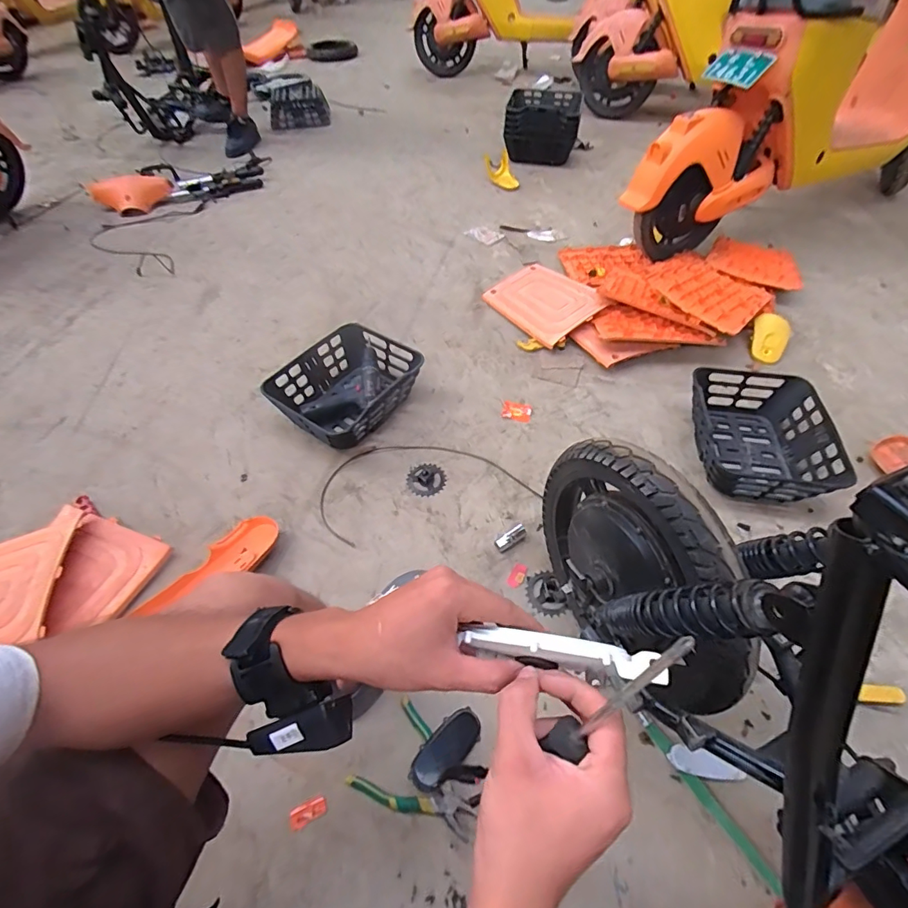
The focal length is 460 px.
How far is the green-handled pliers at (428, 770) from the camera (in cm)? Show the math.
Edge pixels: (348, 777), (473, 832)
Real span parallel to the image plane ≈ 20.2 cm
Apparent span = sqrt((473 - 348)^2 + (832 - 777)^2) = 137 px
Distance = focal length * real span / apparent span = 460 * 20.2 / 137 = 67.8 cm
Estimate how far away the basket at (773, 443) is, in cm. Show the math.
Edge pixels: (694, 435), (840, 435)
Real span parallel to the image plane ≈ 32.6 cm
Apparent span = 840 - 694 = 146 px
Distance = focal length * real span / apparent span = 460 * 32.6 / 146 = 102.7 cm
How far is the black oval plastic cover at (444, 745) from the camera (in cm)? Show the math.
Edge pixels: (477, 716), (414, 785)
Real span parallel to the image plane ≈ 14.1 cm
Apparent span = sqrt((477 - 414)^2 + (785 - 716)^2) = 93 px
Distance = focal length * real span / apparent span = 460 * 14.1 / 93 = 69.7 cm
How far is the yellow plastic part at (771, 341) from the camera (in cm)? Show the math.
Edge pixels: (770, 312), (770, 365)
Real span parallel to the image plane ≈ 14.5 cm
Apparent span = 365 - 312 = 53 px
Distance = focal length * real span / apparent span = 460 * 14.5 / 53 = 125.8 cm
